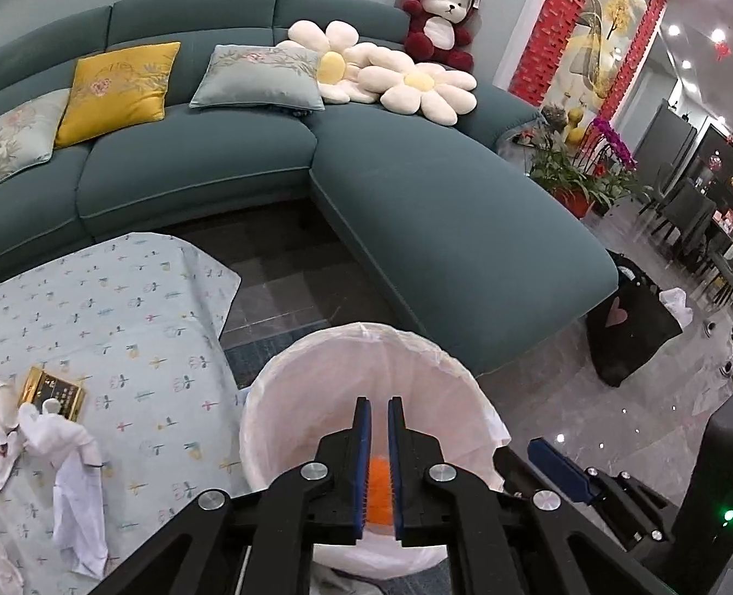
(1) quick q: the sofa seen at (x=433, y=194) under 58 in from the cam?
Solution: Yes.
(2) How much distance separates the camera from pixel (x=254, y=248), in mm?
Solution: Roughly 1069 mm.
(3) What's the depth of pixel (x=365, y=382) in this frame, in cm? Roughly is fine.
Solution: Roughly 40 cm.
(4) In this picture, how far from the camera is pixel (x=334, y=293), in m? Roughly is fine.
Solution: Roughly 1.01 m.
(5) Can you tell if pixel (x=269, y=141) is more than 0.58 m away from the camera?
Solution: Yes.
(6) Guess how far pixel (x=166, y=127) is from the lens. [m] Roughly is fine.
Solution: Roughly 0.73 m.
